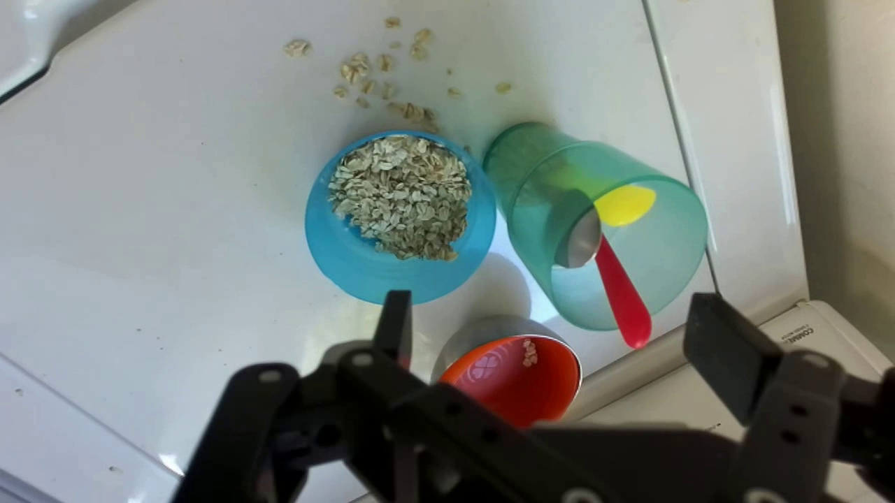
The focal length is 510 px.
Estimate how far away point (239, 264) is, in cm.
36.4
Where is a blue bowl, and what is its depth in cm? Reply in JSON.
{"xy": [365, 271], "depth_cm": 35.4}
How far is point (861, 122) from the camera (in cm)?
43.4
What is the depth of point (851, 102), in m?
0.430
